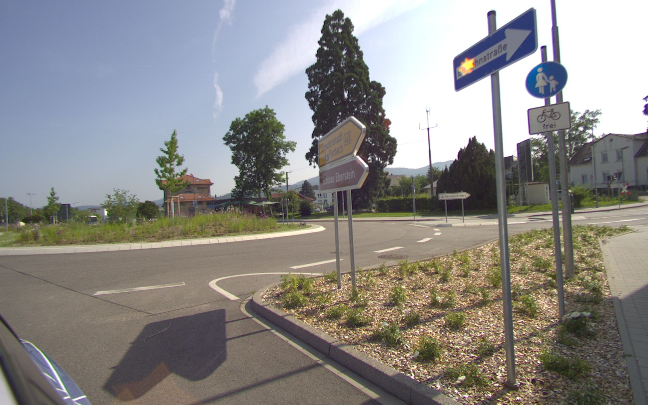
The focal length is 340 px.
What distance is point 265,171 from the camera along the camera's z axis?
5001 centimetres

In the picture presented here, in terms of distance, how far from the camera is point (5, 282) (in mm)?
7314

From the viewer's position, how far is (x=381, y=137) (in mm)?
44114

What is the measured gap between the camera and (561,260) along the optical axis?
7.50 meters

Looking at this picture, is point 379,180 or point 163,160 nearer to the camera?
point 163,160

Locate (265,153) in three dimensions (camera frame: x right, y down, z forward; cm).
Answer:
(-764, -667, 4770)

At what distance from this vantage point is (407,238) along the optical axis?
1379 cm

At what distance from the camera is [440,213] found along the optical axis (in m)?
35.8

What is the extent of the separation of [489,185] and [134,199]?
32524 mm

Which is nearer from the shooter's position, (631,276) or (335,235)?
(631,276)

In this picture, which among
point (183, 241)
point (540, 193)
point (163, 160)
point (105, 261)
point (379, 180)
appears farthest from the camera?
point (379, 180)

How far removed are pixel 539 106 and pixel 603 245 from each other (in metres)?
9.13

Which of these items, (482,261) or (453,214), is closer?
(482,261)

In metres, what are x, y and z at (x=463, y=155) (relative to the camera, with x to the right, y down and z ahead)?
(15.93, -4.90, 36.97)

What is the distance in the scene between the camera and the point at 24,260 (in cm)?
1021

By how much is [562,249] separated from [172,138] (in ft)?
70.1

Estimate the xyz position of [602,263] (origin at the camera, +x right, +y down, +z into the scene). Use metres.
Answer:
(6.17, 1.31, 7.33)

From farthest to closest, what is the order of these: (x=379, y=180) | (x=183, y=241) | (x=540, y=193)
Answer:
(x=379, y=180), (x=540, y=193), (x=183, y=241)

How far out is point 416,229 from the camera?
20.0 m

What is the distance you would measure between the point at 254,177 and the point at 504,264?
141 ft

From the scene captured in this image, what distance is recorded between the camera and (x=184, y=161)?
22132 millimetres

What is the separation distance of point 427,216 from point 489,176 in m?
7.76

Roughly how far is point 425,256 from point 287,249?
14.5 feet
